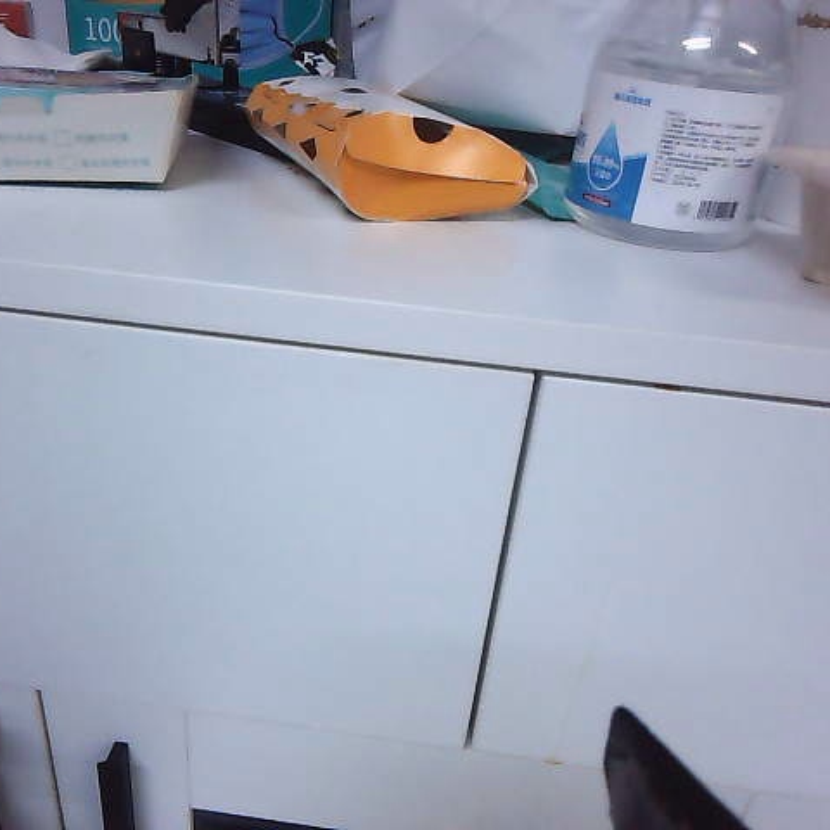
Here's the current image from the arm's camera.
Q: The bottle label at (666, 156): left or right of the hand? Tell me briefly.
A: right
